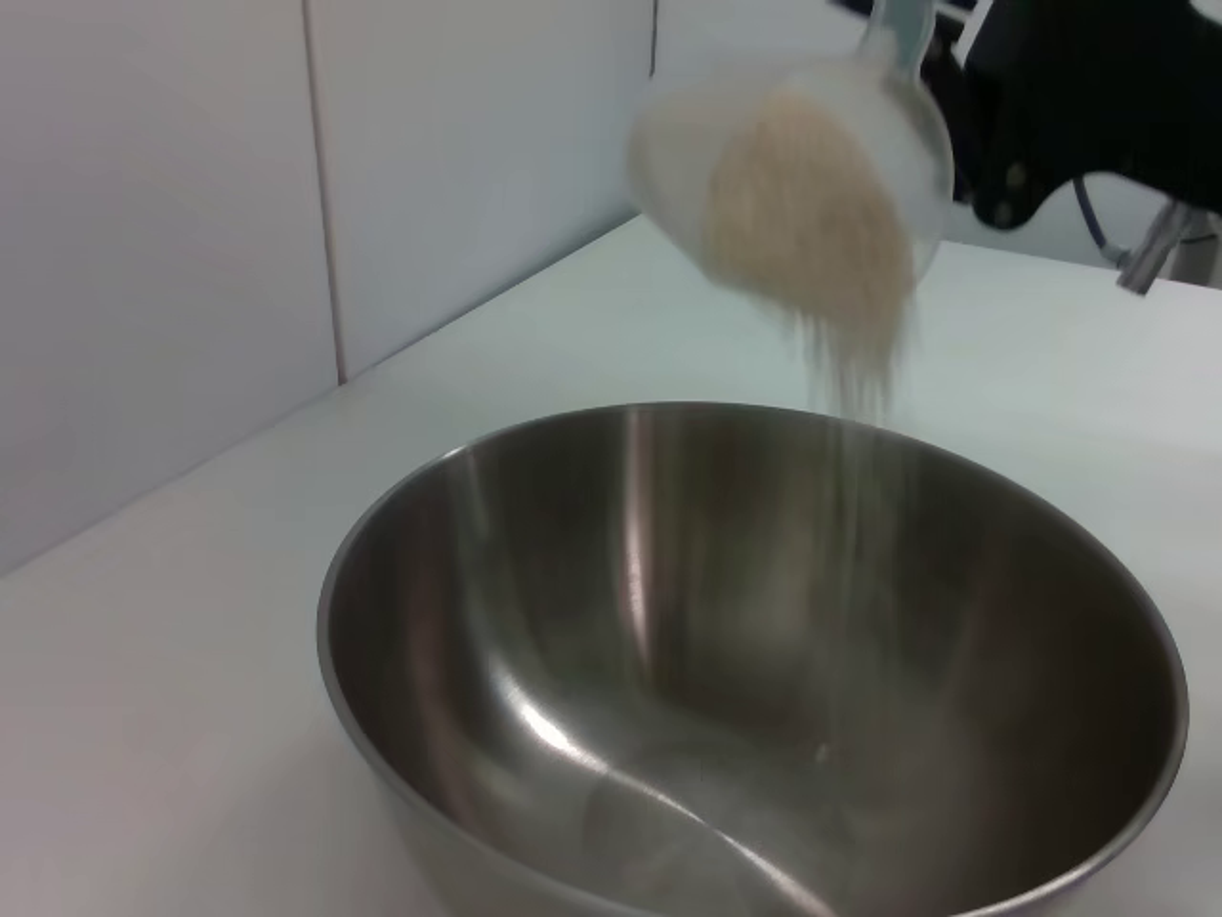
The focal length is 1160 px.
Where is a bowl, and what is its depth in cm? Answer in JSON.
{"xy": [745, 650], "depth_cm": 40.9}
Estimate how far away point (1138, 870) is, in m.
0.344
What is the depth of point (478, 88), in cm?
65.3
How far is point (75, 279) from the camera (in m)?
0.444
